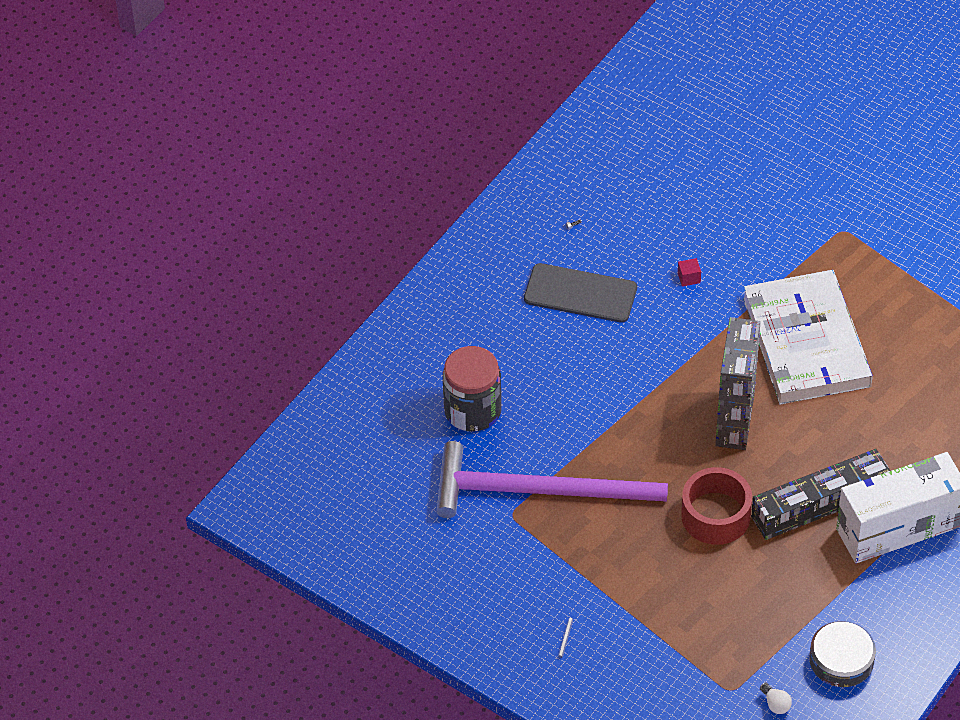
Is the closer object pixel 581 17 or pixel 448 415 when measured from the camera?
pixel 448 415

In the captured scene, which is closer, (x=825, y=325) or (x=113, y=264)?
(x=825, y=325)

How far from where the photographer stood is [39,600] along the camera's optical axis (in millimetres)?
5253

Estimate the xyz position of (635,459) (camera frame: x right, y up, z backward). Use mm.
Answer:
(214, -137, -4277)

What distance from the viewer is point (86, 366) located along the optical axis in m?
5.55

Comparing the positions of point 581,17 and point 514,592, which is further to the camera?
point 581,17

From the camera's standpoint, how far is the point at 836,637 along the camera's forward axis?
4.06 meters

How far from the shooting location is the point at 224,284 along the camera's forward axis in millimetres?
5655

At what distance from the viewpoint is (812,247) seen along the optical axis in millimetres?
4496

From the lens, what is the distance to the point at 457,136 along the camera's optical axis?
19.217 ft

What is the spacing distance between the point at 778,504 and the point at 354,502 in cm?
57.8

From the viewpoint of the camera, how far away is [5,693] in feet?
16.88

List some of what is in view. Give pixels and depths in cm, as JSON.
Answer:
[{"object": "hammer", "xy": [531, 484], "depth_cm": 422.7}]

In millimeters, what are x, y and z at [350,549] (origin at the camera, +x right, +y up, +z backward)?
(-175, -256, -4198)

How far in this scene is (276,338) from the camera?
5.58 metres

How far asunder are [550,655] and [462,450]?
341 millimetres

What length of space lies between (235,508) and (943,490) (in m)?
0.96

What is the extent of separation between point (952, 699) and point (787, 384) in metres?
1.01
